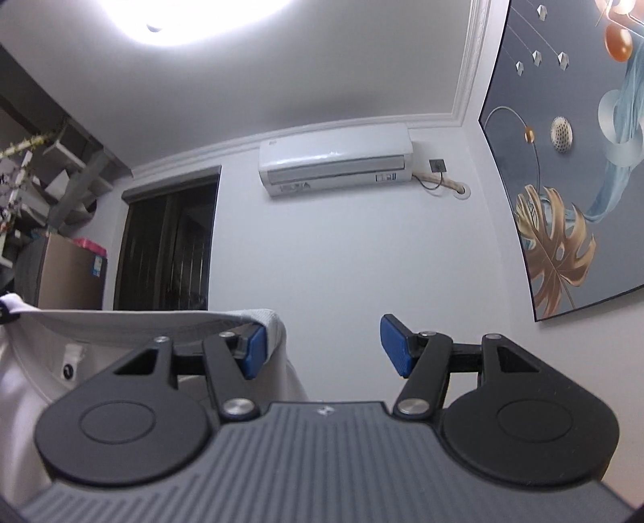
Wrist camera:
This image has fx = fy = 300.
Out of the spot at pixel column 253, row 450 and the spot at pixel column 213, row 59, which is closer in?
The spot at pixel column 253, row 450.
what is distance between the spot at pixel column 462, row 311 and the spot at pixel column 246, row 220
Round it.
1.2 m.
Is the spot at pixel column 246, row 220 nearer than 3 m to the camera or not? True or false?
True.
